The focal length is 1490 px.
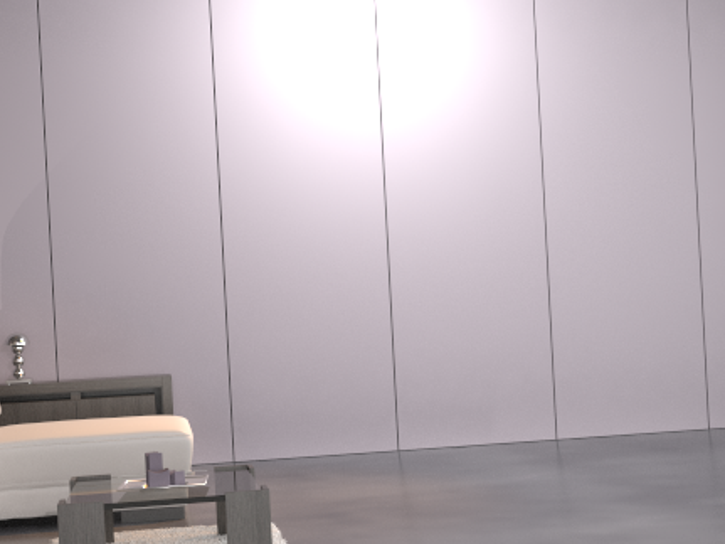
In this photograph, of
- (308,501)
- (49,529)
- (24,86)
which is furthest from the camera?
(24,86)

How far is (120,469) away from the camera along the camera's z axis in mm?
6459

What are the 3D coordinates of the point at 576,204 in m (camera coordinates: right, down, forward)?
(1.34, -0.42, 9.28)

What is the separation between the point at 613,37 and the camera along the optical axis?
30.6 feet

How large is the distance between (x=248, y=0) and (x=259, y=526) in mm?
4727

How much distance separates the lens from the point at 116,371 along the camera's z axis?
349 inches

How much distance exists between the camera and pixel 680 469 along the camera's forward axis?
24.0ft

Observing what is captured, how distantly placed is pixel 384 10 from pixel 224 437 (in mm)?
2758

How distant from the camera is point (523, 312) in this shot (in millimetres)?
9208

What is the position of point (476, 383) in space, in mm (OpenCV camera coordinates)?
(707, 685, 9150)

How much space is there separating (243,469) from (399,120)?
3.76m

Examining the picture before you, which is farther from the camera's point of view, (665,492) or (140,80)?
(140,80)

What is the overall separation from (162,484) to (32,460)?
1.35m

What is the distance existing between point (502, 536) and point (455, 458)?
2901 mm

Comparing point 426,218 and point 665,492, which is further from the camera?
point 426,218

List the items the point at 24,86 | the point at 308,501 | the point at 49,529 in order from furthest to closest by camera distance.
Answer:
the point at 24,86
the point at 308,501
the point at 49,529

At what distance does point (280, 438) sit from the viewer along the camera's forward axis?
353 inches

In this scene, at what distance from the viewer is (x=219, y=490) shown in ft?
16.9

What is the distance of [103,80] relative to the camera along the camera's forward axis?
8.90 m

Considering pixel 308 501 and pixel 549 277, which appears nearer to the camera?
pixel 308 501

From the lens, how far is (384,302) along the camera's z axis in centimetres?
909

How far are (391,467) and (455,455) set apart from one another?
1.93ft

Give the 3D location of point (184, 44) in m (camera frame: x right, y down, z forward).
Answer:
(-1.06, -1.35, 8.97)
